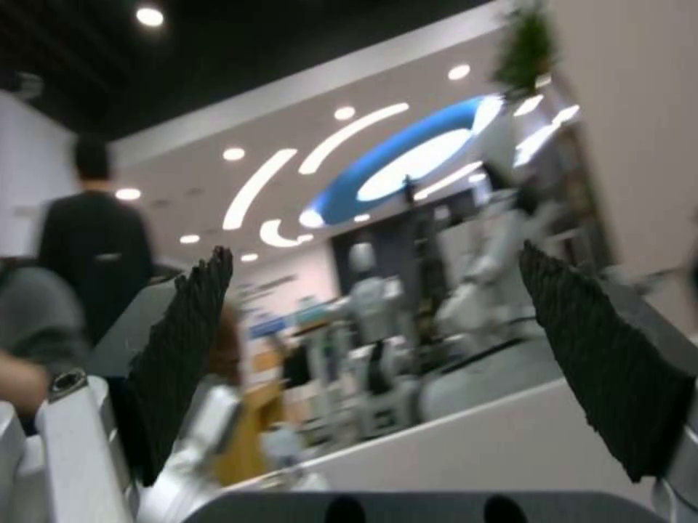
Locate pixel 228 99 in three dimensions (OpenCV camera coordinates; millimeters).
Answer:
(-1369, -1402, 4001)

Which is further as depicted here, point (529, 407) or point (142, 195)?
point (142, 195)

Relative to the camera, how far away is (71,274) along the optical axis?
1310mm

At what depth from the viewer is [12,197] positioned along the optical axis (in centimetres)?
281.2

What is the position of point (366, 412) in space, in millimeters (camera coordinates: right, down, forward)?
(131, 835, 2658)

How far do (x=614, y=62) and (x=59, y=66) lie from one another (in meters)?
4.307

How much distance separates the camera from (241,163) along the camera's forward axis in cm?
449.8

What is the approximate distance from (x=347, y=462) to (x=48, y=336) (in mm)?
958

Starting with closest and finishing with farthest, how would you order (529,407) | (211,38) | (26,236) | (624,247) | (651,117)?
(529,407), (651,117), (624,247), (26,236), (211,38)

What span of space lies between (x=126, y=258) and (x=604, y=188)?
7.642ft

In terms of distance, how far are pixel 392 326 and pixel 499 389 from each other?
62.56 inches

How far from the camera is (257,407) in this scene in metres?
2.384

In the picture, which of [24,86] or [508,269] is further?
[24,86]

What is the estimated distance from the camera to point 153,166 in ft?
13.404

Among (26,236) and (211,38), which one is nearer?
(26,236)

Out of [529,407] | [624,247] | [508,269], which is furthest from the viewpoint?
[624,247]

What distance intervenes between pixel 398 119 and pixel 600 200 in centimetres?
310.8

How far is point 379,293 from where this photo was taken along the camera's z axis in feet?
9.018

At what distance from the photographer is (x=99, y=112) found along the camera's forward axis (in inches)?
146.25

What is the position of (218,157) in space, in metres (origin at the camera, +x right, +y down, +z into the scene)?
(-1.594, -0.973, 4.301)

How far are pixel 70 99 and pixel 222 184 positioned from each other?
1706mm

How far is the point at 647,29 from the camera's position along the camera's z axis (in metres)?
1.403

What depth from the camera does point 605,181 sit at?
1.831m
